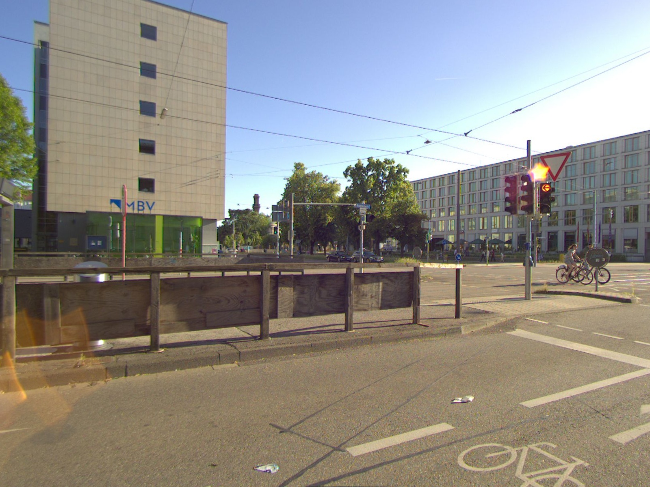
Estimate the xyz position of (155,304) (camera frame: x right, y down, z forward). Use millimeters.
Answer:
(-2128, 735, 5168)

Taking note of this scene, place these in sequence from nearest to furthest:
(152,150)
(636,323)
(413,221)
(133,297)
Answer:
(133,297) < (636,323) < (152,150) < (413,221)

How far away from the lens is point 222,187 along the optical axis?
1566 inches

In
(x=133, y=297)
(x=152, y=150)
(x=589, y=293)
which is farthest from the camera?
(x=152, y=150)

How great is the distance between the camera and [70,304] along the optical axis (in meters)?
4.77

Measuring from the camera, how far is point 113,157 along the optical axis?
117 ft

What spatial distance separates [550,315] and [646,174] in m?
82.2

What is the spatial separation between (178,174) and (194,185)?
67.0 inches

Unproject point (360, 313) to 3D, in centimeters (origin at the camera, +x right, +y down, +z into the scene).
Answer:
(73, 136, 803)

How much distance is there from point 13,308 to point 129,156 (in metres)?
35.3

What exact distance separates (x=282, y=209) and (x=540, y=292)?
25943 millimetres

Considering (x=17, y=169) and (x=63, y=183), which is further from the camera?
(x=63, y=183)

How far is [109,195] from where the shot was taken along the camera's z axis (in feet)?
116

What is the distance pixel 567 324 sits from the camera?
7539 mm

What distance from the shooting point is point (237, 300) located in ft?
18.6

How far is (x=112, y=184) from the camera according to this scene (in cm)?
3553

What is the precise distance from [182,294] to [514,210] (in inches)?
368

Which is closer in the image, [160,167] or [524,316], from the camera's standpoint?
[524,316]

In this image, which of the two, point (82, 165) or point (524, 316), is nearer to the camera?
point (524, 316)

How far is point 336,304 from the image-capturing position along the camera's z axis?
6.43m

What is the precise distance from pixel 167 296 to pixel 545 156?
10208 mm

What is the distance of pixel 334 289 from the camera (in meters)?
6.44

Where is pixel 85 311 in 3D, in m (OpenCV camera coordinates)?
(-2.81, 0.77, 4.85)
